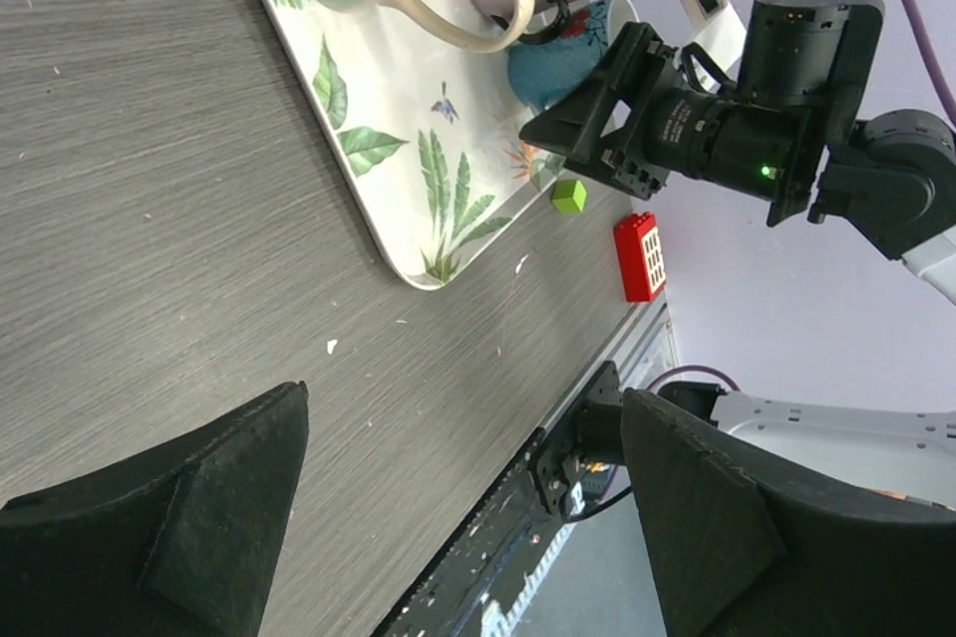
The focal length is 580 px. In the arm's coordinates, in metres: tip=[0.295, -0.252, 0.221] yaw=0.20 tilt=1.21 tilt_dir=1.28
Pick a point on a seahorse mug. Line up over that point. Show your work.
Seahorse mug: at (438, 27)
Going straight down, the gripper lands at: (136, 384)
Error right in the picture: about 0.127 m
Error up in the picture: about 0.216 m
Picture right, in the arm's axes = (cos(yaw), sin(yaw)) = (cos(0.20), sin(0.20)) = (0.980, 0.199)
Picture up, in the arm's axes = (-sin(yaw), cos(yaw)) = (-0.199, 0.980)
Move = error right * picture right + error up * picture up = 0.127 * (0.980, 0.199) + 0.216 * (-0.199, 0.980) = (0.081, 0.237) m
Goal = tip + move = (0.295, -0.252) + (0.081, 0.237) = (0.376, -0.015) m
Distance to move = sqrt(0.081^2 + 0.237^2) = 0.250 m
Lined up before moving (within 0.02 m)? 0.250 >= 0.02, so no
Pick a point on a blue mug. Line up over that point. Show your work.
Blue mug: at (553, 65)
Going straight down, the gripper lands at: (136, 384)
Error right in the picture: about 0.284 m
Error up in the picture: about 0.266 m
Picture right, in the arm's axes = (cos(yaw), sin(yaw)) = (cos(0.20), sin(0.20)) = (0.980, 0.199)
Picture up, in the arm's axes = (-sin(yaw), cos(yaw)) = (-0.199, 0.980)
Move = error right * picture right + error up * picture up = 0.284 * (0.980, 0.199) + 0.266 * (-0.199, 0.980) = (0.225, 0.317) m
Goal = tip + move = (0.295, -0.252) + (0.225, 0.317) = (0.520, 0.065) m
Distance to move = sqrt(0.225^2 + 0.317^2) = 0.389 m
Lined up before moving (within 0.02 m)? 0.389 >= 0.02, so no
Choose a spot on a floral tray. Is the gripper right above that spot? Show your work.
Floral tray: at (420, 109)
Going straight down, the gripper lands at: (136, 384)
Error right in the picture: about 0.180 m
Error up in the picture: about 0.202 m
Picture right, in the arm's axes = (cos(yaw), sin(yaw)) = (cos(0.20), sin(0.20)) = (0.980, 0.199)
Picture up, in the arm's axes = (-sin(yaw), cos(yaw)) = (-0.199, 0.980)
Move = error right * picture right + error up * picture up = 0.180 * (0.980, 0.199) + 0.202 * (-0.199, 0.980) = (0.136, 0.234) m
Goal = tip + move = (0.295, -0.252) + (0.136, 0.234) = (0.431, -0.018) m
Distance to move = sqrt(0.136^2 + 0.234^2) = 0.271 m
Lined up (within 0.02 m)? 0.271 >= 0.02, so no
